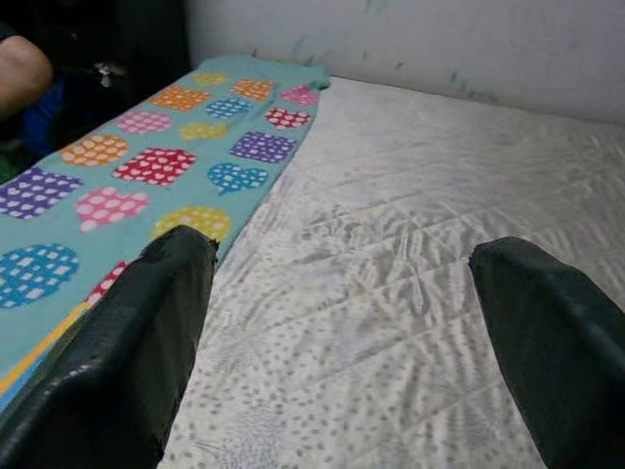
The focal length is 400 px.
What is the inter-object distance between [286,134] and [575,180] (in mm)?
709

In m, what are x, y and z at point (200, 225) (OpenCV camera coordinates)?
(-0.198, -0.010, 0.703)

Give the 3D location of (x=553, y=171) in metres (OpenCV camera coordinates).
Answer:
(0.591, -0.147, 0.976)

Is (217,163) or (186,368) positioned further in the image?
(217,163)

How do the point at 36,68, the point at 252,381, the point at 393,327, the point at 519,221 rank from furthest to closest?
the point at 36,68 → the point at 519,221 → the point at 393,327 → the point at 252,381

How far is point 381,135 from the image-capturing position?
1057 millimetres

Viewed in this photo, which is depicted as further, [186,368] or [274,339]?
[274,339]

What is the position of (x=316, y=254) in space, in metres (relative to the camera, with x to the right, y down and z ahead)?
(0.007, 0.039, 0.671)

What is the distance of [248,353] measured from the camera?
0.511m

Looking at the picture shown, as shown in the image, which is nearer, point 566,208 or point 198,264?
point 198,264

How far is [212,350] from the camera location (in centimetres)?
51.1

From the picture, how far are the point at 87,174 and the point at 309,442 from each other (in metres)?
0.679

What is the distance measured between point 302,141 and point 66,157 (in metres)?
0.522

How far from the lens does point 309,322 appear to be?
21.91 inches

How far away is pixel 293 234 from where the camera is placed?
70.8cm

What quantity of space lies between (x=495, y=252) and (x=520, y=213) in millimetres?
820

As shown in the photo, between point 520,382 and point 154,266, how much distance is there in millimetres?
77

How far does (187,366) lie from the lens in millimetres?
83

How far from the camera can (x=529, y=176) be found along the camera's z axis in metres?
0.943

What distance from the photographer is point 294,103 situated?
1162 millimetres

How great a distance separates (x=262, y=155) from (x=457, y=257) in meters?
0.482

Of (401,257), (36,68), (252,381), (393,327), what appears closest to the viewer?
(252,381)

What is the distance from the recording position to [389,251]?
68.8 centimetres
